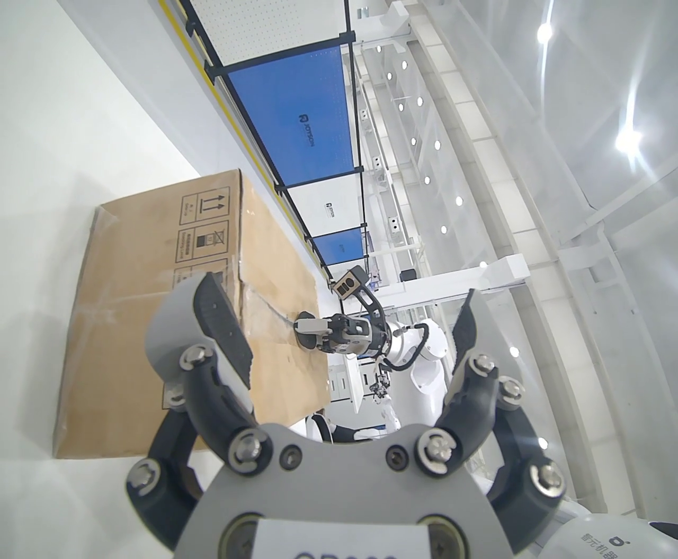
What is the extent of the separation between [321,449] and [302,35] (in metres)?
2.503

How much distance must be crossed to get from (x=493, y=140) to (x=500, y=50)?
67.24 inches

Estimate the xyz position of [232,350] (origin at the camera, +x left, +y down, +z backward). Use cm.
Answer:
(4.3, 2.7, -9.5)

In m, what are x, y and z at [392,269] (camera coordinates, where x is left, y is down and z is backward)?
(-1.267, -0.277, -6.668)

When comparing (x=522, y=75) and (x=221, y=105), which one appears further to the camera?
(x=522, y=75)

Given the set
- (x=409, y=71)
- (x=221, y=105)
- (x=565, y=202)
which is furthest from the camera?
(x=409, y=71)

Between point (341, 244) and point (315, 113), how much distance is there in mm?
2377

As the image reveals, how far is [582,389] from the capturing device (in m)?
4.179

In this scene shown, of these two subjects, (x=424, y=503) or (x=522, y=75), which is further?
(x=522, y=75)

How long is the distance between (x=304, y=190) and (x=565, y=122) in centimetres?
444.0

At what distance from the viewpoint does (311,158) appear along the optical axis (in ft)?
9.097

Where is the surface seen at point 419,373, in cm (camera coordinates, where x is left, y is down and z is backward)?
(-13.2, 16.7, -44.5)

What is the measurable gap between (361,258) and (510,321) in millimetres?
3476

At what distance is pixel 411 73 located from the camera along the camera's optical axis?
254.24 inches

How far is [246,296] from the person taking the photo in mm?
209

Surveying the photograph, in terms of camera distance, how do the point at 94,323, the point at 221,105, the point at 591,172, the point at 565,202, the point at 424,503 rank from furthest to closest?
1. the point at 565,202
2. the point at 591,172
3. the point at 221,105
4. the point at 94,323
5. the point at 424,503

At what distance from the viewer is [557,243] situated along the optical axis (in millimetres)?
4624

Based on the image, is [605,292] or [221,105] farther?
[605,292]

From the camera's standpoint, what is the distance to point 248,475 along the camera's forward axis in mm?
55

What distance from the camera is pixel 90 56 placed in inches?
10.17

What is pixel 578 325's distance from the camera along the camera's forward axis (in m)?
4.428

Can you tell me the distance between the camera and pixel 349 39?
180.0 centimetres

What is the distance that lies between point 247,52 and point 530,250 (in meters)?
5.429
